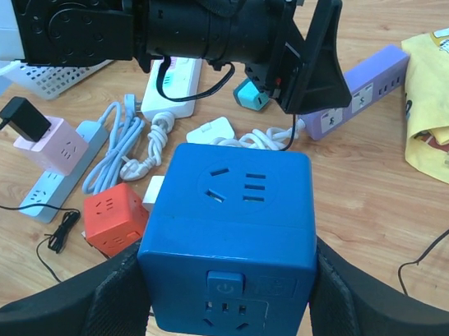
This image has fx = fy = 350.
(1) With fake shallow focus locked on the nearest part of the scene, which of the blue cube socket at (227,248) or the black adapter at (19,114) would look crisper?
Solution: the blue cube socket
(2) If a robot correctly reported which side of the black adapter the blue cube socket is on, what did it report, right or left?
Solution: right
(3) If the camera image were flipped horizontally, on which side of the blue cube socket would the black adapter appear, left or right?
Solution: right
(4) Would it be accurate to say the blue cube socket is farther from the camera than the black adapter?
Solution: no
